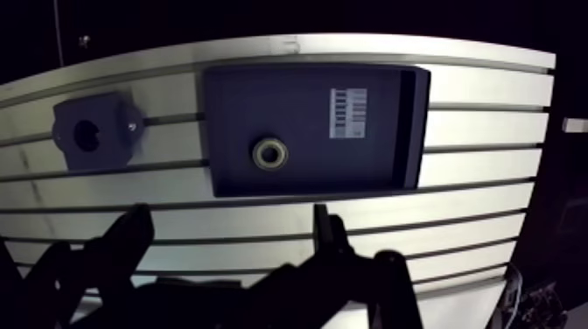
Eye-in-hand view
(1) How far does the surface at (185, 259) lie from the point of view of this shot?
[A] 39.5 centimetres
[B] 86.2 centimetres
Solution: A
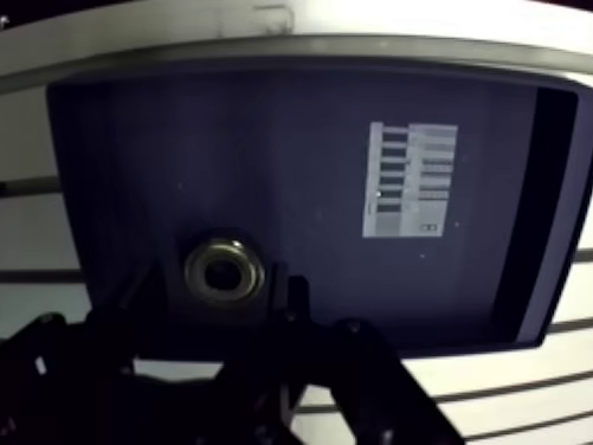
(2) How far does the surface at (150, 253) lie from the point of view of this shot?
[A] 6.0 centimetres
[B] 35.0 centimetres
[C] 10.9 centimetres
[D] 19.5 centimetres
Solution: D
